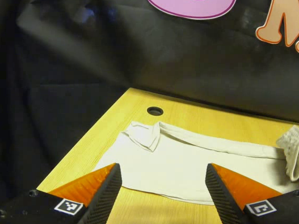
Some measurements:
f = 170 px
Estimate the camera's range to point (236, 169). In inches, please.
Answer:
13.9 inches
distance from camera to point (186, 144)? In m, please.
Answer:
0.420 metres
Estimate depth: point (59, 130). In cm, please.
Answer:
62.2 centimetres
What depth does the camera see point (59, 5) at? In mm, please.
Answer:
394 millimetres
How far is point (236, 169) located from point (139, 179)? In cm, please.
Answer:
23.3 centimetres
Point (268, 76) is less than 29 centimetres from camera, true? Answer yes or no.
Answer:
No
